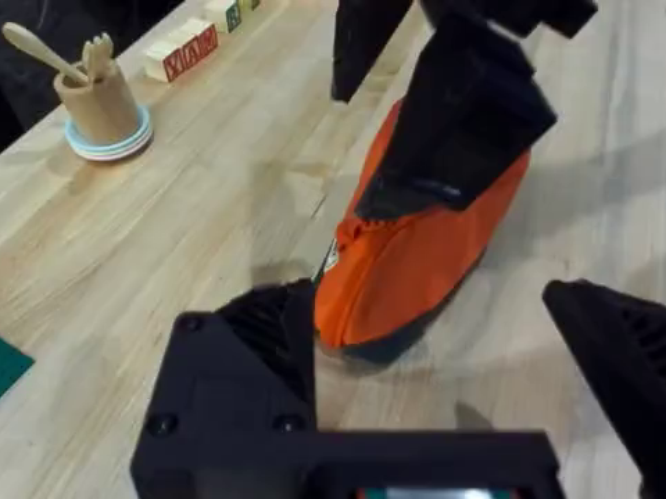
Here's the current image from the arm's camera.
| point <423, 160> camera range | 18.6 centimeters |
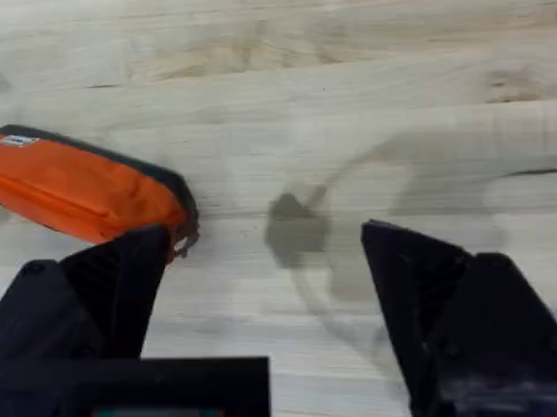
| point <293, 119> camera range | 38.4 centimeters |
